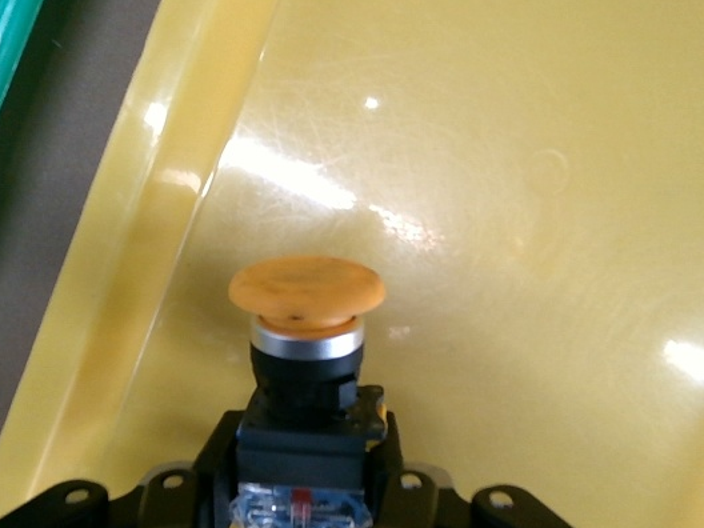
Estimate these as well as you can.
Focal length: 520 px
From the viewpoint of this shot, is the yellow-orange button at (306, 334) under 200 mm away?
Yes.
Out of pixel (52, 392) and pixel (703, 331), which one is the farther away?
Pixel (703, 331).
Could you work out the distance between pixel (390, 236) and the yellow-orange button at (306, 334)? Roughly is fine.
~62 mm.
Give an estimate of the distance between pixel (703, 331) and pixel (52, 392). Roughly is fine.
~222 mm.
If I'm looking through this camera, how far away is pixel (526, 483)? Roughly is fine.
~191 mm.
How much distance separates the camera from pixel (390, 236)? Roughly is fine.
~179 mm.
distance from pixel (526, 483) to pixel (503, 74)? Roughly is fine.
~148 mm.
